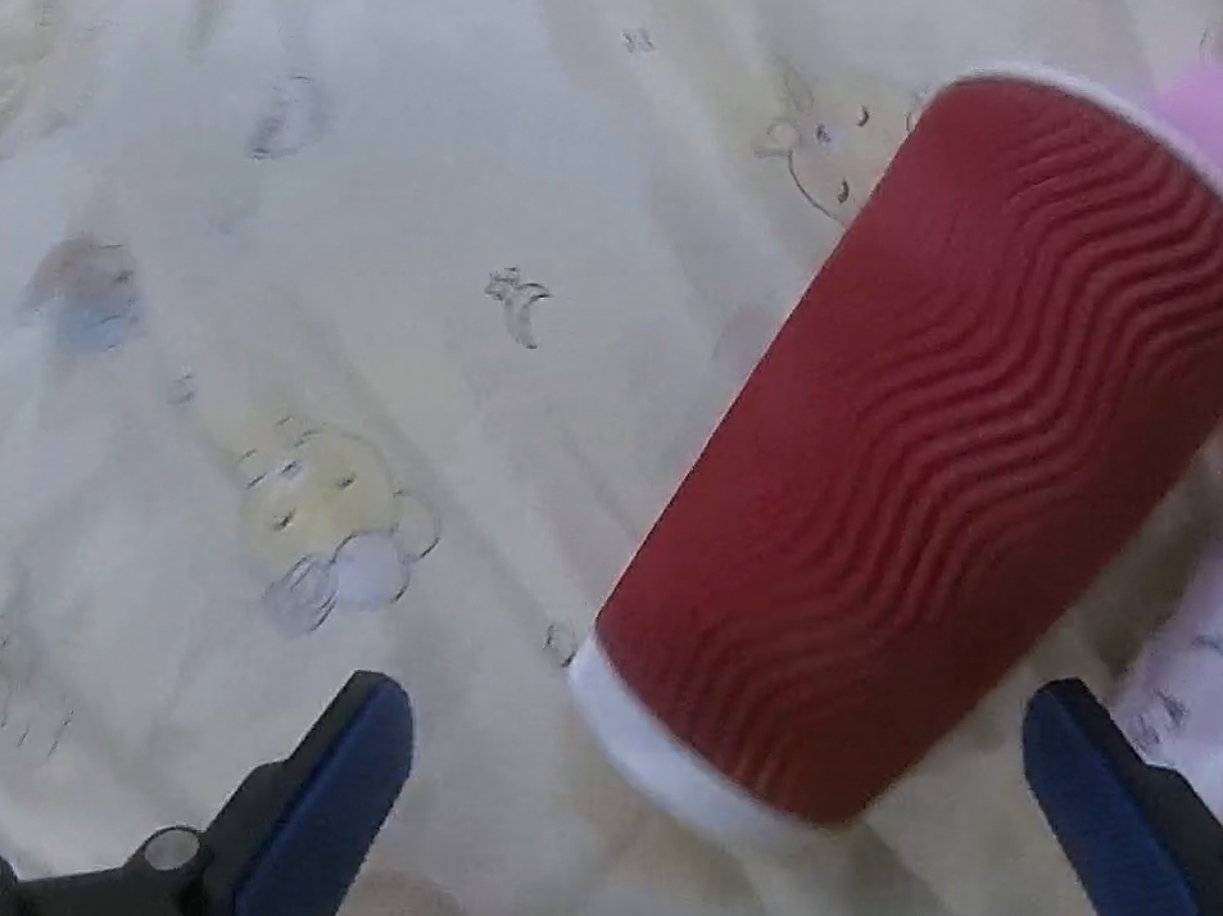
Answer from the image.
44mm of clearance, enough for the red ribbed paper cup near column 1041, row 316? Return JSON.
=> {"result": false}
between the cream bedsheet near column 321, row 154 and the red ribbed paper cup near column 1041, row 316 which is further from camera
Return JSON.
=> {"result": "cream bedsheet"}
